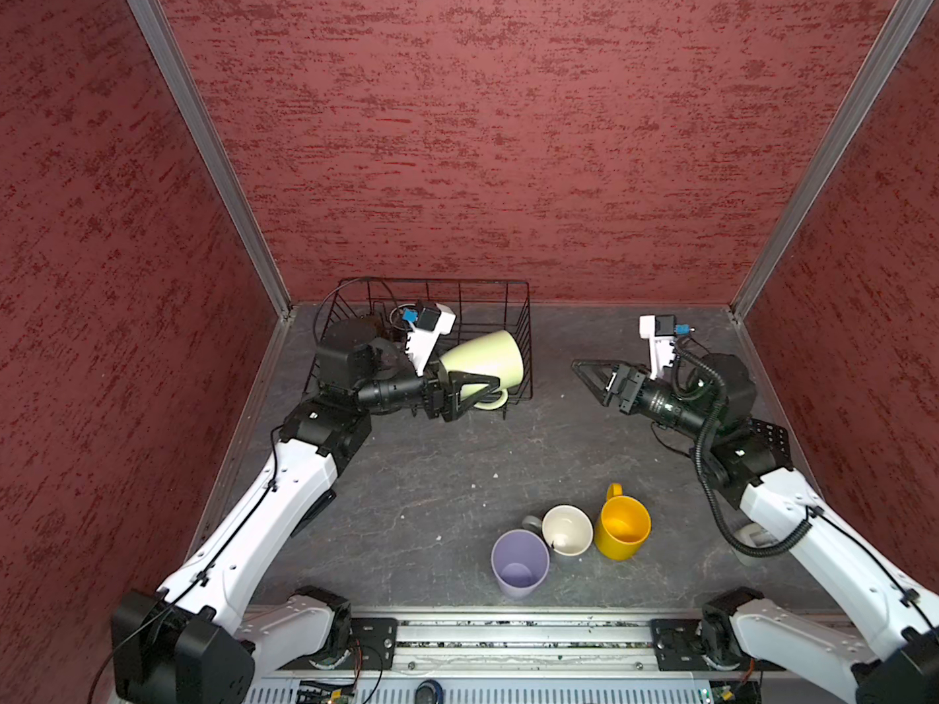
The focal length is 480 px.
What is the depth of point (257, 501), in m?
0.468
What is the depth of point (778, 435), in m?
0.989
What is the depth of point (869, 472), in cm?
85.1
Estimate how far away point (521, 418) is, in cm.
102.8
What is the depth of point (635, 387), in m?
0.636
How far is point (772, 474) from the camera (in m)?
0.540
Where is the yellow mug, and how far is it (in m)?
(623, 525), 0.864 m
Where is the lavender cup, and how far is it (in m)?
(520, 561), 0.831 m
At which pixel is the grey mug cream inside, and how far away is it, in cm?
(569, 528), 85.9 cm
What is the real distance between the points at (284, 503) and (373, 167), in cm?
72.5
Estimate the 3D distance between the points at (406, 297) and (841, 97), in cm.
99.9
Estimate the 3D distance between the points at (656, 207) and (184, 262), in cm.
95.4
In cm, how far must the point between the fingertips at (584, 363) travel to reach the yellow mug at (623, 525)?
34.1
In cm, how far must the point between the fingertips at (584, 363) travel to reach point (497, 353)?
14.7
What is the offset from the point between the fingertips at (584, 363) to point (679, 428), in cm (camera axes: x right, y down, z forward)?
10.8, 8.4, -9.0
